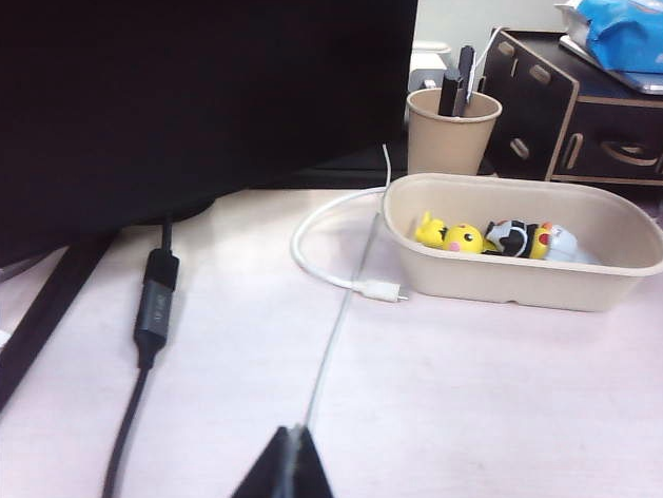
The yellow doll at [452, 237] is how far from the camera (inches)? -> 13.5
The pen cup at [450, 129] — depth (inches)? -> 14.3
Estimate the camera's range to the spot at pixel [197, 379]. Give it in inches. -> 10.6
